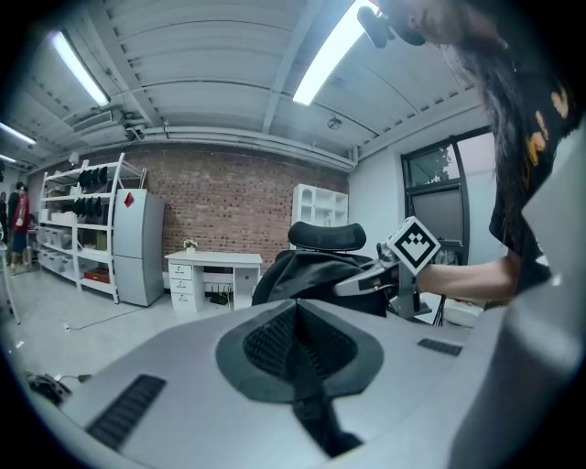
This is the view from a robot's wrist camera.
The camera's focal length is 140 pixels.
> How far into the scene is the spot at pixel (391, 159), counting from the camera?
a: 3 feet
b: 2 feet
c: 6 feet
c
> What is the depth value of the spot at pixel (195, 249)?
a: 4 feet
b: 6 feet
b
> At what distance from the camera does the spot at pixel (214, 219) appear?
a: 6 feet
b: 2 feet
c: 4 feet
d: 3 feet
a
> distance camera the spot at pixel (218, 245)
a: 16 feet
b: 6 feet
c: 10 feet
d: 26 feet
b
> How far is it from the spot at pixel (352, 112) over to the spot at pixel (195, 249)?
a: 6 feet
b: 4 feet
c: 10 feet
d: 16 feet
c
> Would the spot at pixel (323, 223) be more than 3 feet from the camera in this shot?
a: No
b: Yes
b
